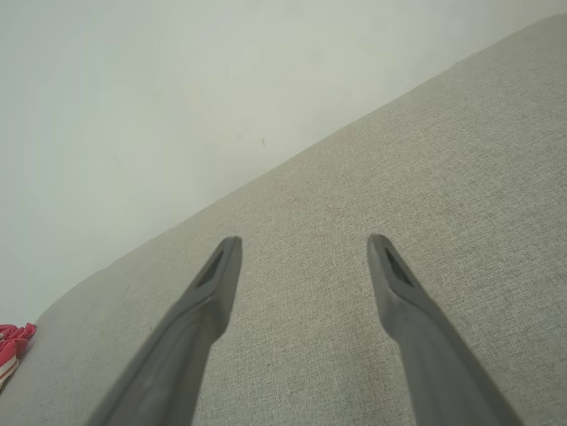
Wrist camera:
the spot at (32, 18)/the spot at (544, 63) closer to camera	the spot at (544, 63)
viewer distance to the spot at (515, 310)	0.143 m
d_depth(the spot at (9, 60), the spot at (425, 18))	0.086 m
